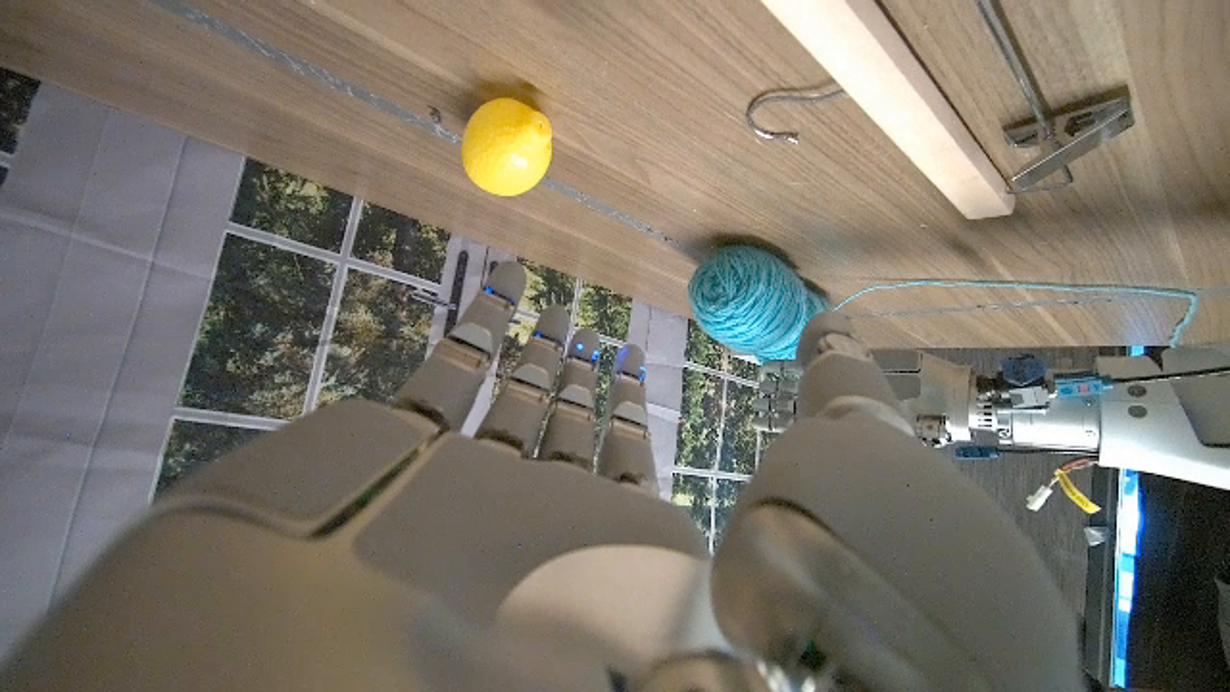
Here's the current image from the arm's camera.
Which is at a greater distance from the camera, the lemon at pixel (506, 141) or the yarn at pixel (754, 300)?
The yarn is the more distant one.

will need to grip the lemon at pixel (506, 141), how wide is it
I'd put it at 7 centimetres.

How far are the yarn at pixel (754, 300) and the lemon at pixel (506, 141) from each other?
Roughly 28 centimetres.

